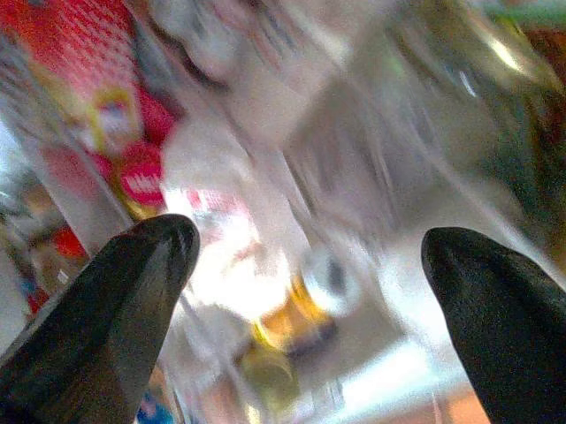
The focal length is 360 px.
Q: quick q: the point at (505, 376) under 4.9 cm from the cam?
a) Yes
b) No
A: b)
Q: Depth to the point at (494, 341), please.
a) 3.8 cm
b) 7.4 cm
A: b)
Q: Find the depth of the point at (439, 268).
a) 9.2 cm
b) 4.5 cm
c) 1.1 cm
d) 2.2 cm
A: a)
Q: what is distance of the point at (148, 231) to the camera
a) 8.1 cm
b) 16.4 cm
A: a)
